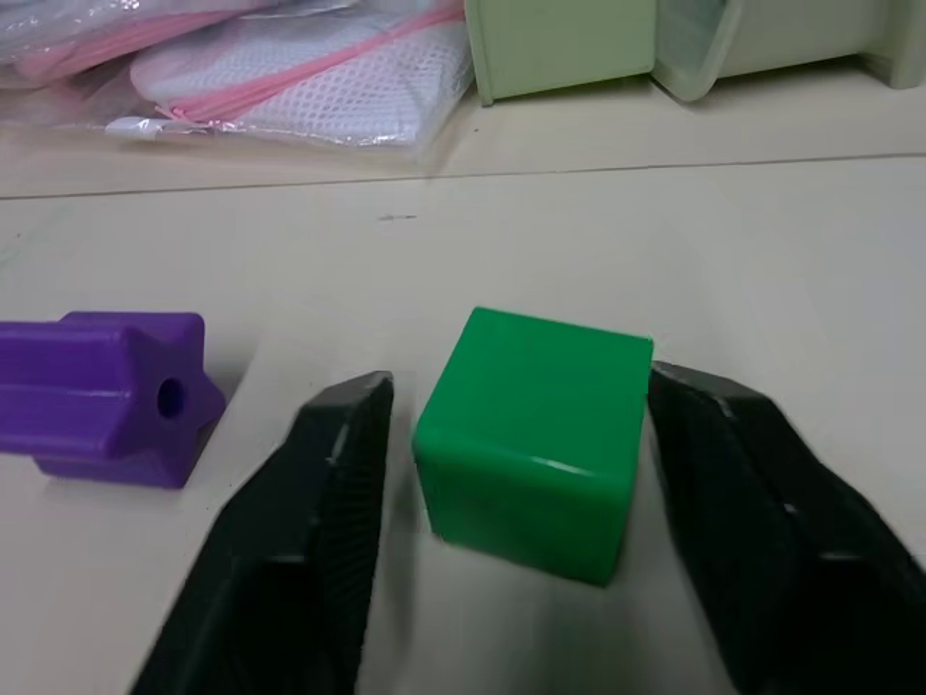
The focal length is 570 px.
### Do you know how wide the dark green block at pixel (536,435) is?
2.8 cm

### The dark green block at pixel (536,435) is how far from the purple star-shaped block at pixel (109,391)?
7.1 cm

